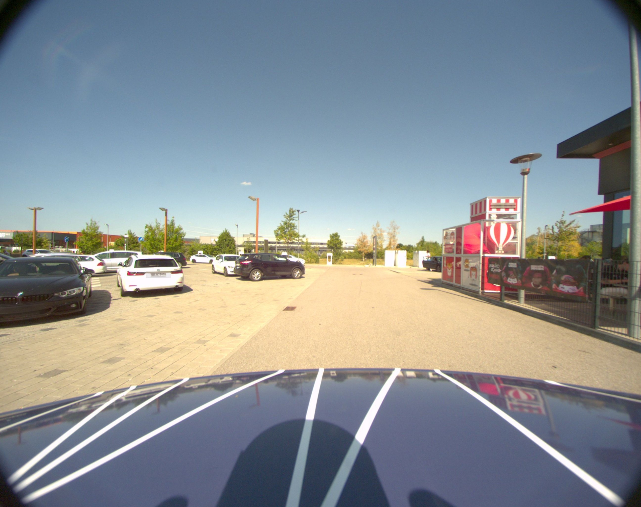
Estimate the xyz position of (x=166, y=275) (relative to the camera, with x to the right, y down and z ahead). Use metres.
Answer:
(-5.42, 0.69, 7.86)

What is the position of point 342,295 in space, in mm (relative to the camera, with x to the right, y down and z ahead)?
(829, 1590, 9145)

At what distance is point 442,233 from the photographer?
34.4 ft

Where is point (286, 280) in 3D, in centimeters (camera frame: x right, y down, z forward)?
(-215, 153, 1387)

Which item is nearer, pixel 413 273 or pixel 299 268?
pixel 299 268

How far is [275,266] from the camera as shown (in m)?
13.2

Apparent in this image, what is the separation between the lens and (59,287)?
5.27 meters

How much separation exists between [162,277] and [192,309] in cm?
209

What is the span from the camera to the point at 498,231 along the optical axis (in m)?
7.49

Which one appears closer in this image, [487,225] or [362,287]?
[487,225]

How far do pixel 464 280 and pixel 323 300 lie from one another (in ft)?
17.9

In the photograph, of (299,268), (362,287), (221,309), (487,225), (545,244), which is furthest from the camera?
(545,244)

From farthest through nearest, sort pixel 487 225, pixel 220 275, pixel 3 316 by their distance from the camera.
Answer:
1. pixel 220 275
2. pixel 487 225
3. pixel 3 316

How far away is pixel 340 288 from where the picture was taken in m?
10.8

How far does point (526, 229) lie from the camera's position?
6.11 meters

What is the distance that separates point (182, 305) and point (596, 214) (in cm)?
1151

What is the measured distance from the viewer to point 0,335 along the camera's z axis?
458cm

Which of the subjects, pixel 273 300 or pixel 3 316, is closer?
pixel 3 316

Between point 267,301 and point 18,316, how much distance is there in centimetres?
543

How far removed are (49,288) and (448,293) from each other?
11986mm

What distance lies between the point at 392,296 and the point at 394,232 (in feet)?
144

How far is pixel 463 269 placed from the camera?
8.67 meters

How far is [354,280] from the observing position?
1415 cm
